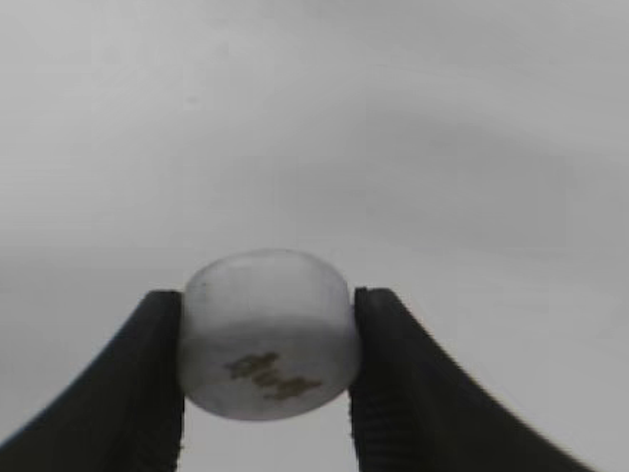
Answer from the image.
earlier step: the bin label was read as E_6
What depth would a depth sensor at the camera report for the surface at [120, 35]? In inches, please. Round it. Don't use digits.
ten inches
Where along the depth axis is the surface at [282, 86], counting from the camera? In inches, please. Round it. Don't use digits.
eleven inches
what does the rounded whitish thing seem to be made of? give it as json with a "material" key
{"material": "possibly plastic or ceramic, hard to be sure"}
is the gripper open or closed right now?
it's partly open, with its two fingers on either side of an object.
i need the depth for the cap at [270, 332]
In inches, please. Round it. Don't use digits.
four inches
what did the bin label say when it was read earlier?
it said E_6
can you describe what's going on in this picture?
two dark gripper fingers come in from the bottom of the view with a rounded whitish object between them. the object has some brownish-gold markings on its lower part. behind it is a plain, blurry grey surface with soft shading and nothing else clear on it.
